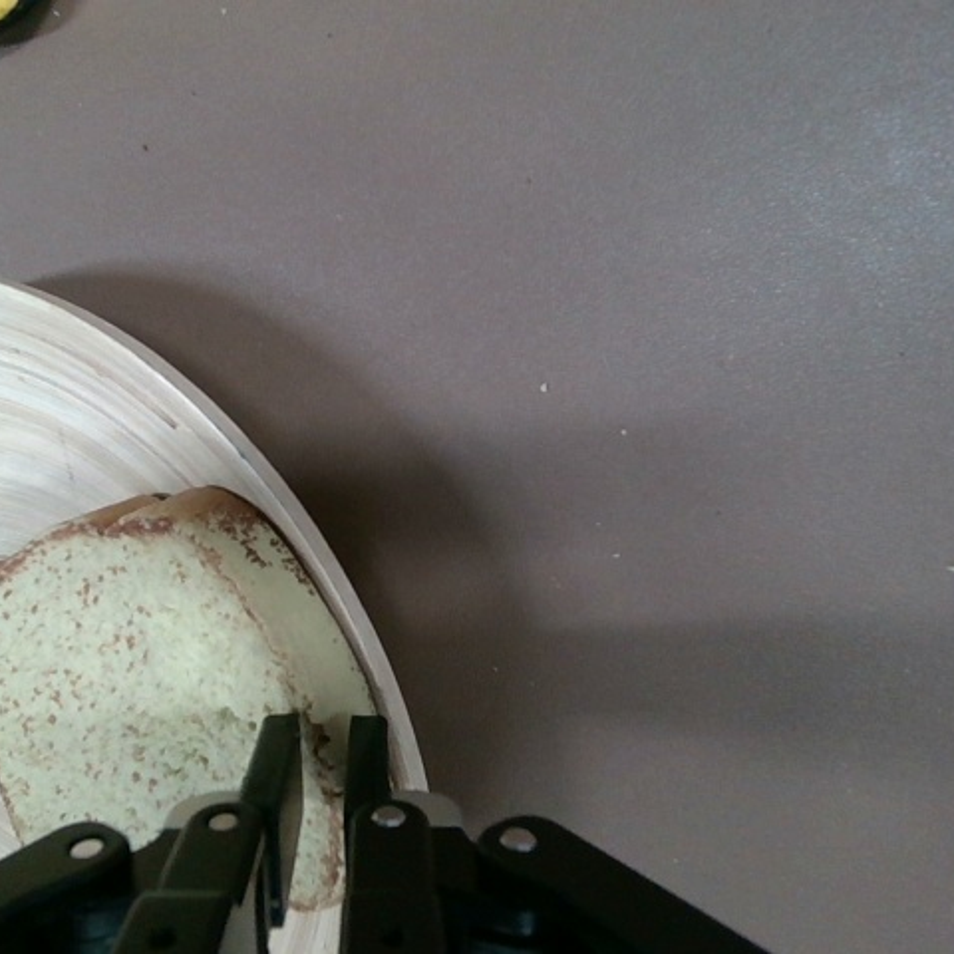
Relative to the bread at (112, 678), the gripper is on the right.
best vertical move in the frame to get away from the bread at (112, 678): down
